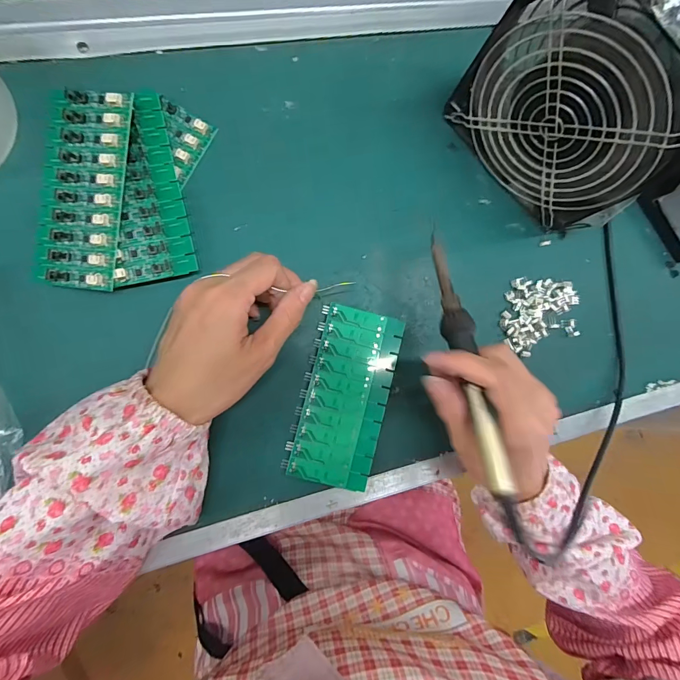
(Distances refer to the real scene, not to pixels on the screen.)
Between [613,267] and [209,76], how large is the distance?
0.395 meters

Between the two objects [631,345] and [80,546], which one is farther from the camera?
[631,345]

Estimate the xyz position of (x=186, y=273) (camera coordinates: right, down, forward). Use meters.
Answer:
(-0.114, -0.049, 0.273)

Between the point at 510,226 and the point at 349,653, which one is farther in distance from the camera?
the point at 510,226

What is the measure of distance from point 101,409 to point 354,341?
6.88 inches

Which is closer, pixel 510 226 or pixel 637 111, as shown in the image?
pixel 637 111

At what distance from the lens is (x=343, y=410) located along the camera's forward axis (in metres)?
0.292

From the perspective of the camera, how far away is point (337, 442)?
0.290 meters

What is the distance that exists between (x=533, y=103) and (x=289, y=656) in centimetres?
40.4

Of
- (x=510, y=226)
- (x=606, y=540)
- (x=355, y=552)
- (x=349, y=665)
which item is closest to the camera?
(x=349, y=665)

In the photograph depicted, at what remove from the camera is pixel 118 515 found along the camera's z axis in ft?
0.635

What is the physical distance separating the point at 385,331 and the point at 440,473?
12.9 cm

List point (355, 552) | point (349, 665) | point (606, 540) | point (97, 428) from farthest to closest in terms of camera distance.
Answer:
point (355, 552) > point (606, 540) > point (349, 665) > point (97, 428)

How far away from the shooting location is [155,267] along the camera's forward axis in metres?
0.266

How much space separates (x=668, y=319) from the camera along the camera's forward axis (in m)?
0.357

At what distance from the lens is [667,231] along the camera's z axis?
0.352 meters

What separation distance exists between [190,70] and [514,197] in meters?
0.293

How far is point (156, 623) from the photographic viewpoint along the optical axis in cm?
97.3

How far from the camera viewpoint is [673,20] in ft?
0.609

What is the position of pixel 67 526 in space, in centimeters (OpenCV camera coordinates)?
(-14.7, 10.0, 19.8)

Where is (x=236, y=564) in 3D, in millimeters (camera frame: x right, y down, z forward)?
(-119, 259, 423)

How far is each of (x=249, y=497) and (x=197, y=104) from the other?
31.1 centimetres

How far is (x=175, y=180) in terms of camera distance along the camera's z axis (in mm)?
277
